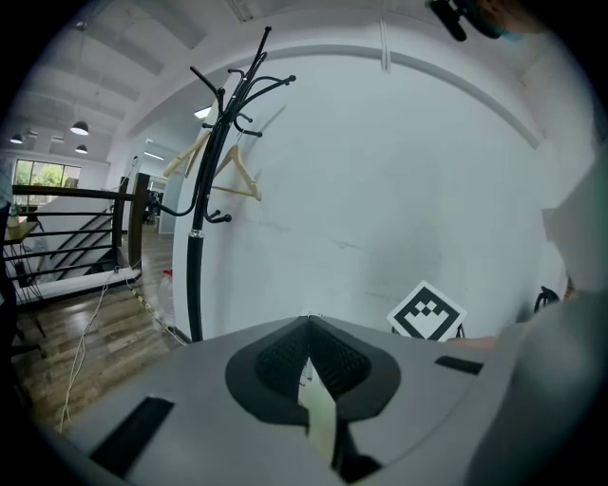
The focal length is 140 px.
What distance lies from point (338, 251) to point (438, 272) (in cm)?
40.6

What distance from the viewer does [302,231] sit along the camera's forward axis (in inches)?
21.38

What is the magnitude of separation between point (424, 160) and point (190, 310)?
3.481 feet

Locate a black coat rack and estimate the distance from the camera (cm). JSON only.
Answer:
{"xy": [205, 189], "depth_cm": 36.9}

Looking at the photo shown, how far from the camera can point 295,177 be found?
0.54 m

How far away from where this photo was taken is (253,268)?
1.976ft

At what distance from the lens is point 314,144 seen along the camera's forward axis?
514 mm

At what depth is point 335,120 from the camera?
48.8 centimetres

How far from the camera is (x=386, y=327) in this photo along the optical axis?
480 millimetres

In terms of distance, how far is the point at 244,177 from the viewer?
340mm

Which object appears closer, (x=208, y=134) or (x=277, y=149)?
(x=208, y=134)

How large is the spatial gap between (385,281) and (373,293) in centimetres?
6.2

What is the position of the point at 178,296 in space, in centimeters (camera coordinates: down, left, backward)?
(36.7, 88.7, -77.1)

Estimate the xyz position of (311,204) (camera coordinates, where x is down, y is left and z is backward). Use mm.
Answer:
(-149, -20, -531)

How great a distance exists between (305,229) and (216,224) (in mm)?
458

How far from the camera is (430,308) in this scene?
0.379ft

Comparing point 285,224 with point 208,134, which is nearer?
point 208,134

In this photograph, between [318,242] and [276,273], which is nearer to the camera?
[318,242]
